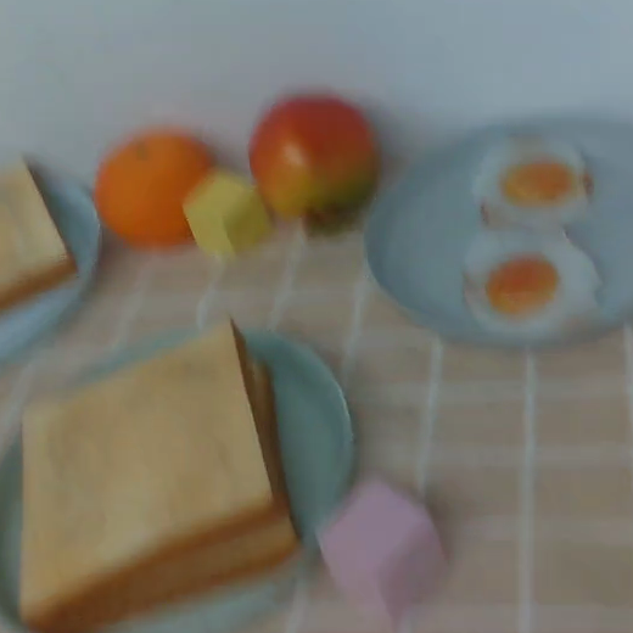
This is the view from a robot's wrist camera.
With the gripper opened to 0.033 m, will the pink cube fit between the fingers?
No

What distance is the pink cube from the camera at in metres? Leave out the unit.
0.438

